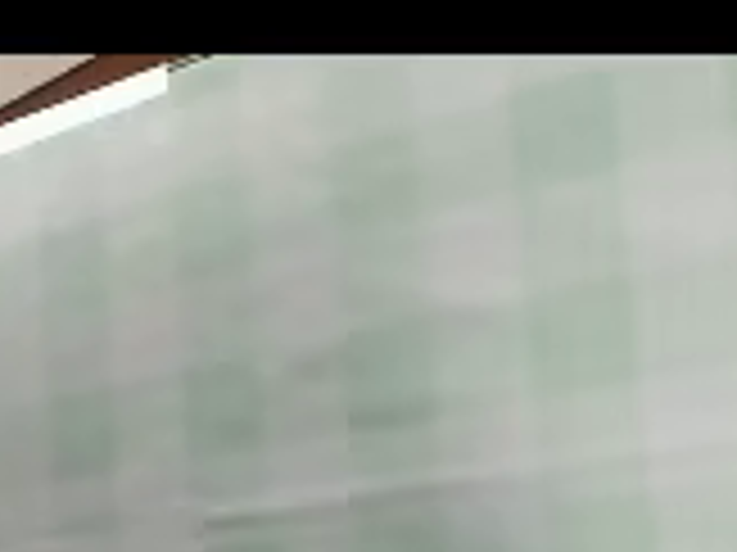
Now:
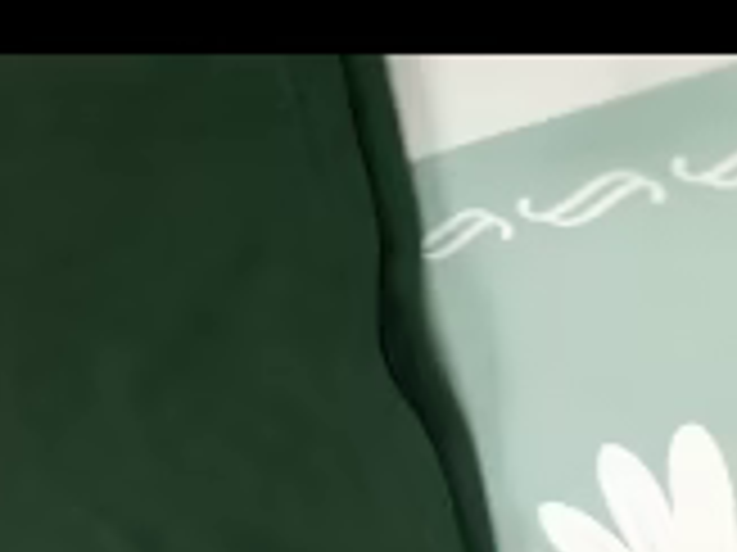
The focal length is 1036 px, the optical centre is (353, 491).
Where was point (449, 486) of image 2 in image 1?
out of view
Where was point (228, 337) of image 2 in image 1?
out of view
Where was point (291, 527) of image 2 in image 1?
out of view
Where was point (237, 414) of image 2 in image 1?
out of view
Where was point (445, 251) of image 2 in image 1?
out of view
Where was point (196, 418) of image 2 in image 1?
out of view
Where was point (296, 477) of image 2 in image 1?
out of view
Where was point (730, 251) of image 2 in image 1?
out of view
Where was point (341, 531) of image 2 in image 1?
out of view
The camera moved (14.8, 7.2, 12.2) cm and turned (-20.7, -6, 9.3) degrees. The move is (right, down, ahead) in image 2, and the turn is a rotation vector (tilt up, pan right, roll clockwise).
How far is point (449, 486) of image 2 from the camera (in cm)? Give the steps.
Match in image 1: out of view, so can't triangulate
Depth ≈ 27.6 cm
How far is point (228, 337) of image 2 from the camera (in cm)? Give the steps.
Match in image 1: out of view, so can't triangulate
Depth ≈ 29.7 cm
